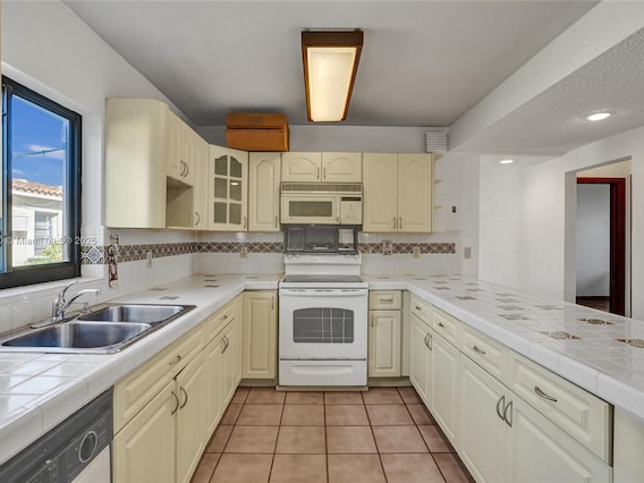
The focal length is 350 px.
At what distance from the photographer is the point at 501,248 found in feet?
17.9

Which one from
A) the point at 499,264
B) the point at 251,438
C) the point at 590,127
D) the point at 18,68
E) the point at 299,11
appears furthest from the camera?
the point at 499,264

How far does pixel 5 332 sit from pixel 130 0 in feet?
5.22

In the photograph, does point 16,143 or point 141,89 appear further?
point 141,89

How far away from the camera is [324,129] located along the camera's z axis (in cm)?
358

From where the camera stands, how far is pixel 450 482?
1.91m

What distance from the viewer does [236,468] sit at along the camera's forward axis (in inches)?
77.7

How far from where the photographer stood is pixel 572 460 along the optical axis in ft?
3.75

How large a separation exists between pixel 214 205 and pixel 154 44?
1270 mm

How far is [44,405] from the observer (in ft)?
2.61

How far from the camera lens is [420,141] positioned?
3636 millimetres

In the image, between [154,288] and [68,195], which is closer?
[68,195]

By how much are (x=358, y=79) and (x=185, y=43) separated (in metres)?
1.16

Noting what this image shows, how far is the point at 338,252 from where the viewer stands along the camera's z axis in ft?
11.3

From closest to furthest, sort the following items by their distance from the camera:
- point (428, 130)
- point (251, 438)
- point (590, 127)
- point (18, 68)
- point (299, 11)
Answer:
point (18, 68), point (299, 11), point (251, 438), point (590, 127), point (428, 130)

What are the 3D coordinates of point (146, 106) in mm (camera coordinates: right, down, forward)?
(-1006, -776, 2011)

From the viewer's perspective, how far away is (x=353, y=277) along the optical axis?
339 centimetres

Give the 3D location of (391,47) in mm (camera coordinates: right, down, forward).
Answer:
(404, -1132, 2075)

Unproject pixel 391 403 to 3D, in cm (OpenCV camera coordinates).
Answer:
(55, 127, 280)

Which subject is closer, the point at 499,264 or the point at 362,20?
the point at 362,20

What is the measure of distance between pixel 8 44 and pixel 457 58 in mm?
2269

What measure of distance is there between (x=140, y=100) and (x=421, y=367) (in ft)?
8.60

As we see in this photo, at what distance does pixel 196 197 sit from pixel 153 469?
1.84 meters
